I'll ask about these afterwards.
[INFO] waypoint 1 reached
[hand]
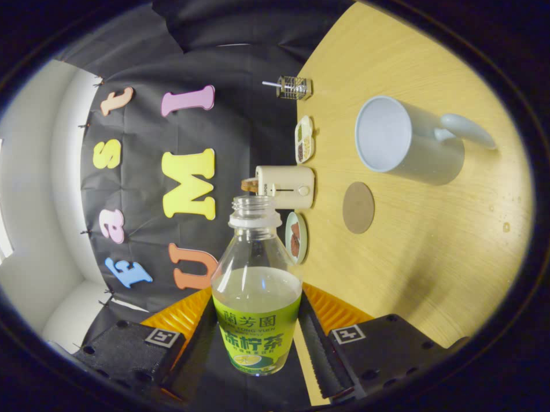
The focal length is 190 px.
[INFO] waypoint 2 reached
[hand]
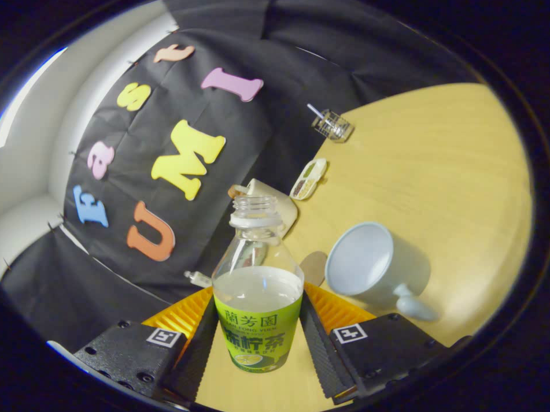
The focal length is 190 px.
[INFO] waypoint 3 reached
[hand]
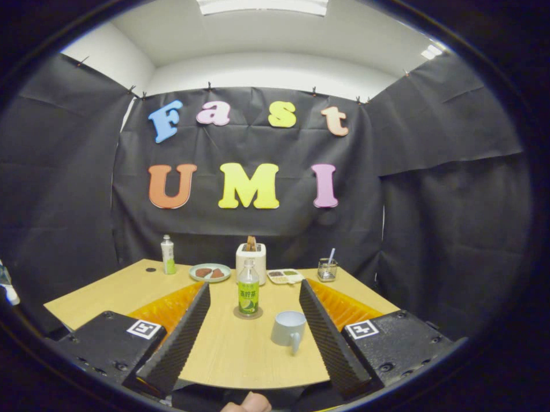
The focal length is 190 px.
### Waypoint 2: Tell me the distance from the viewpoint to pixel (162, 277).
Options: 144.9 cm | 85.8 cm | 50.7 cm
85.8 cm

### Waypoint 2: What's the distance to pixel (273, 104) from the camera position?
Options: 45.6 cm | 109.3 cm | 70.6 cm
70.6 cm

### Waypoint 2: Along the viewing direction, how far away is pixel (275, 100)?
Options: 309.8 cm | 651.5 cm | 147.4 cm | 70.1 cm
70.1 cm

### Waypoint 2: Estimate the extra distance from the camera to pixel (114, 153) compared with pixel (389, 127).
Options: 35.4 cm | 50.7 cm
35.4 cm

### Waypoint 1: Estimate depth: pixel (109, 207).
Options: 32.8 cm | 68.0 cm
68.0 cm

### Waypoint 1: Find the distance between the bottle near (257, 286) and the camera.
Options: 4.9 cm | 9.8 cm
9.8 cm

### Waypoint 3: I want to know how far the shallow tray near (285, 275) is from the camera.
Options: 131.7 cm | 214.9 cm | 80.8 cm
80.8 cm

